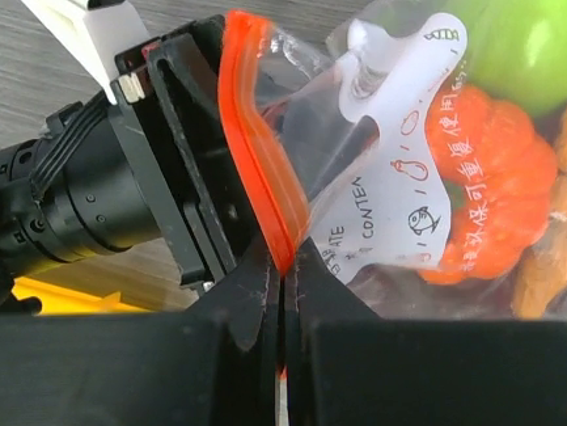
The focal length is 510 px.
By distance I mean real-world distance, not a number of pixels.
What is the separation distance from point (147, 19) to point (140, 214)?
240mm

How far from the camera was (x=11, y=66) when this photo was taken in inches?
16.03

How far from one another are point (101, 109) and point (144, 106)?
0.106 feet

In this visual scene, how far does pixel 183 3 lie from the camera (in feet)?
1.218

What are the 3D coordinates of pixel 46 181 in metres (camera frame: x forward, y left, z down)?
(0.196, 0.090, -0.012)

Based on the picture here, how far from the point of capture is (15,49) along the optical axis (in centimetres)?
40.5

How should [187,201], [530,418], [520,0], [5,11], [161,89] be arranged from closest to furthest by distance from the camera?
[530,418] < [161,89] < [187,201] < [520,0] < [5,11]

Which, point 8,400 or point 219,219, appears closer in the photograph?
point 8,400

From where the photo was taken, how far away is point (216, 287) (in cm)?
9.5

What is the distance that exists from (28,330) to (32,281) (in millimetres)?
374

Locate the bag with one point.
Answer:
(398, 123)

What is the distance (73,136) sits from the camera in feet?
0.639

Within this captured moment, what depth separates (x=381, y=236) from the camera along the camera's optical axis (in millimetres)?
188

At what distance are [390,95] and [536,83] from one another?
0.258 feet

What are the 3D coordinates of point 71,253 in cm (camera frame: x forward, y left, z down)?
(21.1, 8.6, 1.6)

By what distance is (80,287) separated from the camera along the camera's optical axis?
407 millimetres

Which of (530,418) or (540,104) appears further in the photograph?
(540,104)

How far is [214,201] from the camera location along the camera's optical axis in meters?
0.168
